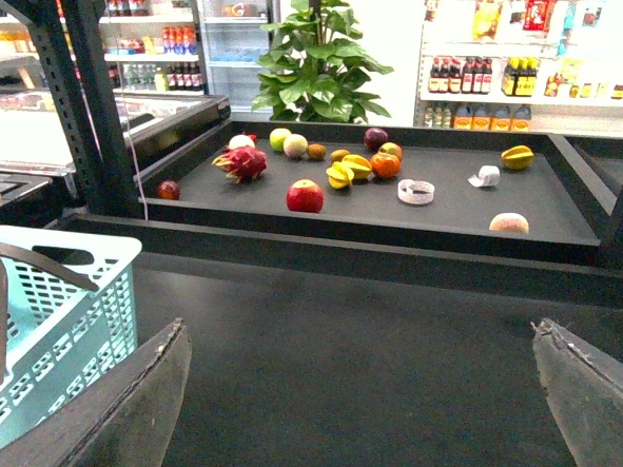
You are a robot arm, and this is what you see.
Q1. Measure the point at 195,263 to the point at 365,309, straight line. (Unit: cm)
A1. Approximately 36.8 centimetres

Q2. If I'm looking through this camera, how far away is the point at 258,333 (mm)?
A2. Approximately 695 millimetres

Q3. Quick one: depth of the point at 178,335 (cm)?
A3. Approximately 9.1 centimetres

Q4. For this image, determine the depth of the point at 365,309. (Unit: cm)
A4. Approximately 74.1 centimetres

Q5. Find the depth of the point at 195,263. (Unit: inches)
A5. Approximately 34.4 inches

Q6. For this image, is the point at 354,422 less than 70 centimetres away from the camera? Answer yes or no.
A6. Yes

